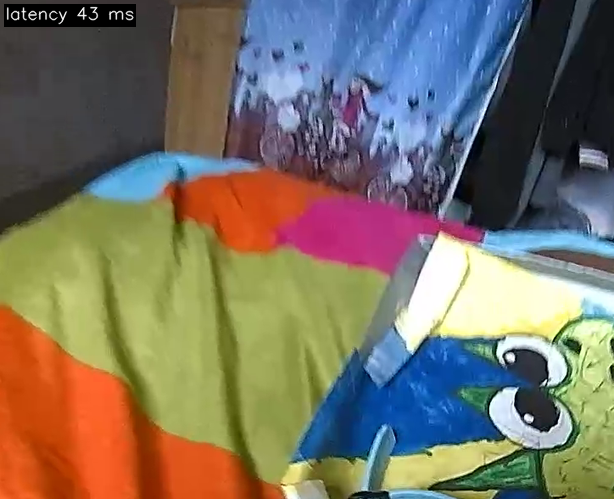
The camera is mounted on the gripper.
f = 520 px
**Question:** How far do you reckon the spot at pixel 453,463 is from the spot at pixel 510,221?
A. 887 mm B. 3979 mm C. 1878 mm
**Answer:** A. 887 mm

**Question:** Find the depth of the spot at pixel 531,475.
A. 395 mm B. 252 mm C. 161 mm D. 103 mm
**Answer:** B. 252 mm

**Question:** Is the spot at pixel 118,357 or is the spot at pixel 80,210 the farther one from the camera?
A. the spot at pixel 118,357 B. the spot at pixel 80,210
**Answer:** B. the spot at pixel 80,210

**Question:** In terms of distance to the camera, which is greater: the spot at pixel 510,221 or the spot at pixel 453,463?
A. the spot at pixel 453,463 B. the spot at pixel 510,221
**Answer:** B. the spot at pixel 510,221

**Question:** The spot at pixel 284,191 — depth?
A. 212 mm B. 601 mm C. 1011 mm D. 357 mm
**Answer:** B. 601 mm

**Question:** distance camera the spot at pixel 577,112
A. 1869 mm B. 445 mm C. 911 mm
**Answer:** C. 911 mm

